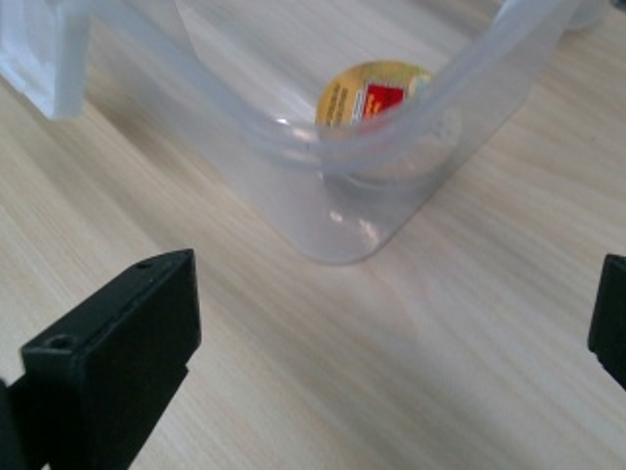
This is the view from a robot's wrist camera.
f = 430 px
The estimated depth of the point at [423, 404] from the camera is 177 millimeters.
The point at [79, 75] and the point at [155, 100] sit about 80 millimeters from each other.
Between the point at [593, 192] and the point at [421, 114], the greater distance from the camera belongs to the point at [593, 192].
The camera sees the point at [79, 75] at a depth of 176 millimeters.
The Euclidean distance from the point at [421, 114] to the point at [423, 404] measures 122 millimeters.
